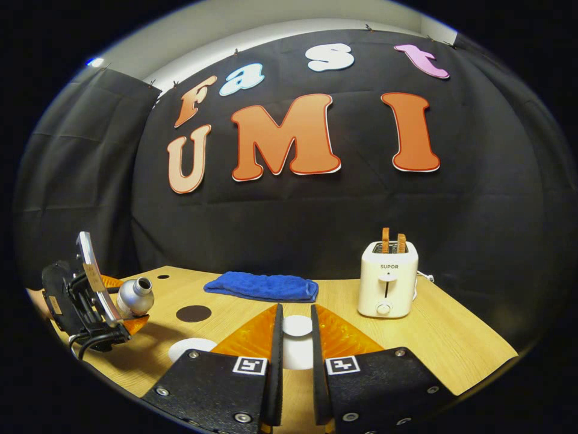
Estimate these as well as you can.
Q: Is the surface at (358, 194) more than 10 inches from where the picture was taken? Answer in JSON.
A: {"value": true}
Q: Tell me the distance from the viewpoint to the surface at (288, 308). I need it in inches. Answer in JSON.
A: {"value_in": 19.6}
Q: Can you measure the surface at (251, 111) to the surface at (416, 128) (inches)? Answer in JSON.
A: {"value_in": 21.5}
Q: Of the two, the surface at (416, 128) and the surface at (251, 111), which one is farther back? Answer in JSON.
A: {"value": "surface at (251, 111)"}
